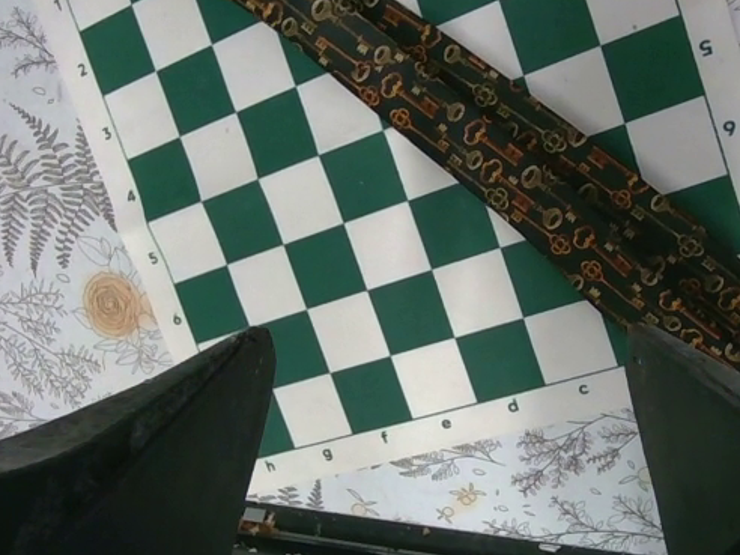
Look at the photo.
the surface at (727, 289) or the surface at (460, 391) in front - The surface at (727, 289).
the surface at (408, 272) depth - 33.7 centimetres.
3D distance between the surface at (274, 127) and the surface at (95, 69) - 11.3 centimetres.
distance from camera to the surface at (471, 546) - 35.9 centimetres.
